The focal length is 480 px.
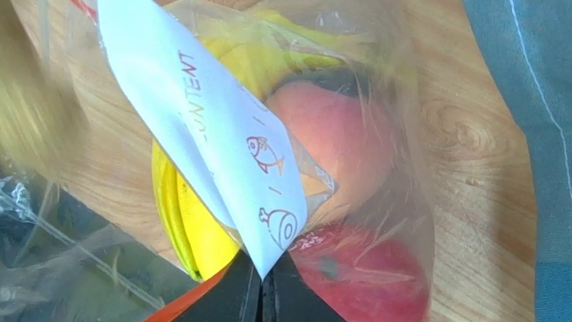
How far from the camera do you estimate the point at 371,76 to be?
0.286 meters

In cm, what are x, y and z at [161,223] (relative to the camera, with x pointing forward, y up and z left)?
(31.4, -4.1, 8.3)

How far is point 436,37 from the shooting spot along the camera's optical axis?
28.2 cm

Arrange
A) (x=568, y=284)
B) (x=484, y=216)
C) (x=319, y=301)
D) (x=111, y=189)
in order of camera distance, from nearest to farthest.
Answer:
(x=319, y=301) < (x=568, y=284) < (x=484, y=216) < (x=111, y=189)

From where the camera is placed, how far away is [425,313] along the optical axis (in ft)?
0.922

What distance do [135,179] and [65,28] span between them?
114 millimetres

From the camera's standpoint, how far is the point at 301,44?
0.961ft

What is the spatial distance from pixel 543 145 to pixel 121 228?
0.847 feet

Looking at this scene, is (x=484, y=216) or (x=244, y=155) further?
(x=484, y=216)

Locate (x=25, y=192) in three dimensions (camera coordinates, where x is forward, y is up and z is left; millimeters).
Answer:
(339, -22, 189)

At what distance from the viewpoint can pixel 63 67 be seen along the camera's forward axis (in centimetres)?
33.1

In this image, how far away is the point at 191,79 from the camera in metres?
0.111

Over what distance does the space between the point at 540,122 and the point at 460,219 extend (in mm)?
91

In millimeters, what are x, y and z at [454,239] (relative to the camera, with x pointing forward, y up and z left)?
(284, -46, -98)

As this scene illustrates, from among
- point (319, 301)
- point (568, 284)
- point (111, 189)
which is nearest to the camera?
point (319, 301)

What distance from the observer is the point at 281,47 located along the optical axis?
0.292 metres

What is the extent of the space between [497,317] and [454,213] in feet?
0.217

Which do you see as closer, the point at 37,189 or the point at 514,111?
the point at 514,111

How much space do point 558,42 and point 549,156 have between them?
49mm

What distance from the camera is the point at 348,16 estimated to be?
0.953ft

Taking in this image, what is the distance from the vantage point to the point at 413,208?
0.282 metres

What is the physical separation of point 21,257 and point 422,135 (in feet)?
0.953

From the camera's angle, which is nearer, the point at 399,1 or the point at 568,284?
the point at 568,284
